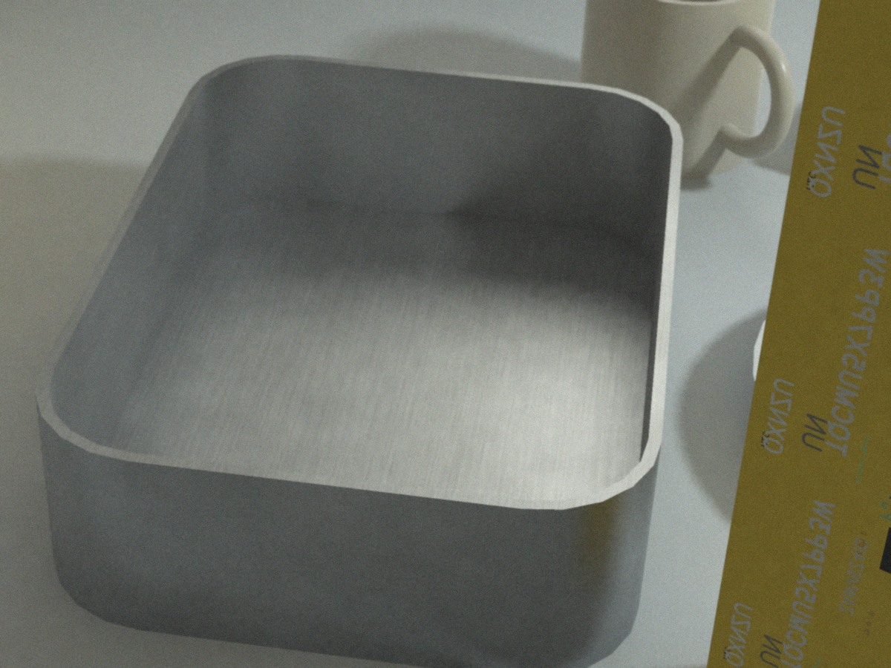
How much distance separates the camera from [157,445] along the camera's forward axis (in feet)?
2.181

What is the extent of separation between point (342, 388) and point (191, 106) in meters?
0.130

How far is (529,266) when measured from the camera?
0.768 meters

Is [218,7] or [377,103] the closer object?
[377,103]

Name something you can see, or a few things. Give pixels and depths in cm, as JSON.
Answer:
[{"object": "bin", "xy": [377, 355], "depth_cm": 71.4}]

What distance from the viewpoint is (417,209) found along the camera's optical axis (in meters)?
0.799

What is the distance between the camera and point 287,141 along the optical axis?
78.7 cm

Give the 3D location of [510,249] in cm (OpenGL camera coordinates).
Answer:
(2.7, 3.5, -77.8)

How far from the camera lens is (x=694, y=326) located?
743 millimetres

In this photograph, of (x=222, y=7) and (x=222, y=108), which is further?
(x=222, y=7)

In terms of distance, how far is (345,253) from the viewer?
771mm

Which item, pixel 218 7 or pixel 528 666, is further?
pixel 218 7

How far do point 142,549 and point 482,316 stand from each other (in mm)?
210

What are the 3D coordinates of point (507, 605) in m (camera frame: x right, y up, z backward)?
(0.019, -0.082, -0.565)

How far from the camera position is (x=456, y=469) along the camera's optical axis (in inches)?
26.00

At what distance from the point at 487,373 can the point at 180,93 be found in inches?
10.25

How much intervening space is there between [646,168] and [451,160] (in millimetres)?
83

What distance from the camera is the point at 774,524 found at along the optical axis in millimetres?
493
